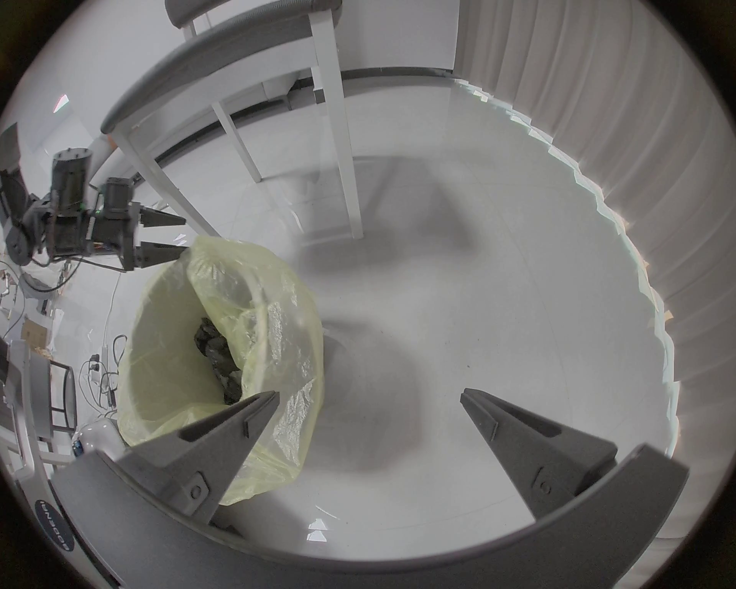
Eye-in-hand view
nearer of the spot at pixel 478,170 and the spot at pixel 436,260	the spot at pixel 436,260
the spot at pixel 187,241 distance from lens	53.5cm
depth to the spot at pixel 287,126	81.5cm
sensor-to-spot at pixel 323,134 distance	72.0cm
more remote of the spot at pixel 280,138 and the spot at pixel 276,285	the spot at pixel 280,138
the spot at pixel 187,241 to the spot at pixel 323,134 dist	70.5cm
